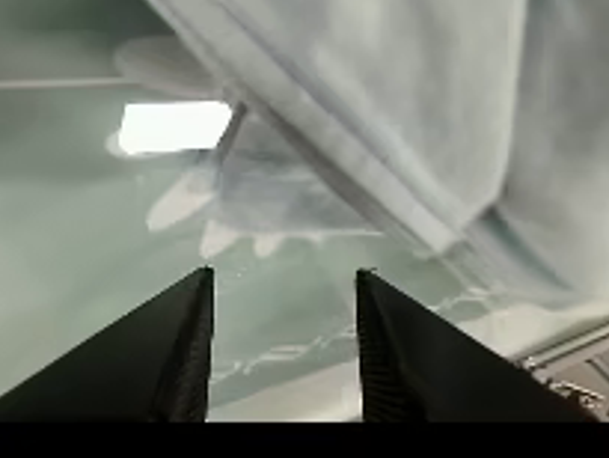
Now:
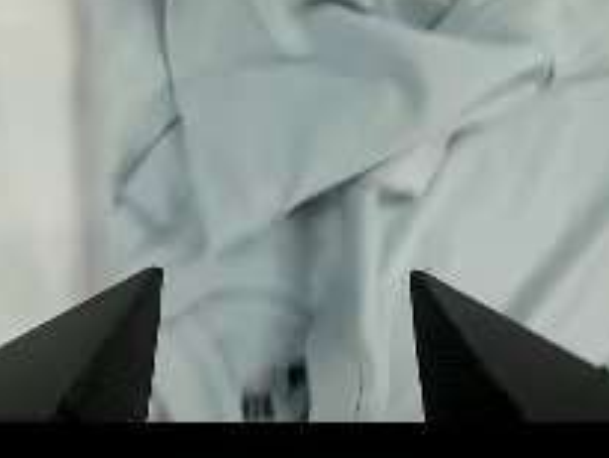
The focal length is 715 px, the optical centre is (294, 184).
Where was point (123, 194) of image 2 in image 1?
out of view
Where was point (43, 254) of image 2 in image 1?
out of view
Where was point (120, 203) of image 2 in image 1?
out of view
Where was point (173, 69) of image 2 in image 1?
out of view
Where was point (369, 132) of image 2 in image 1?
out of view
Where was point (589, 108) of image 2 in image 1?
out of view
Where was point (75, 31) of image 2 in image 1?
out of view
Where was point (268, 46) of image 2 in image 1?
out of view
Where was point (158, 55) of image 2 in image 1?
out of view
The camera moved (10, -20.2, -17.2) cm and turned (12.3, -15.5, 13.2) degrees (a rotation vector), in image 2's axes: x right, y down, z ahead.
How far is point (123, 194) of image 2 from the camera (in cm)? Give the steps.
In image 1: out of view, so can't triangulate
Estimated depth ≈ 26.9 cm
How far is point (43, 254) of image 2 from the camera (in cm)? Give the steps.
In image 1: out of view, so can't triangulate
Estimated depth ≈ 26.3 cm
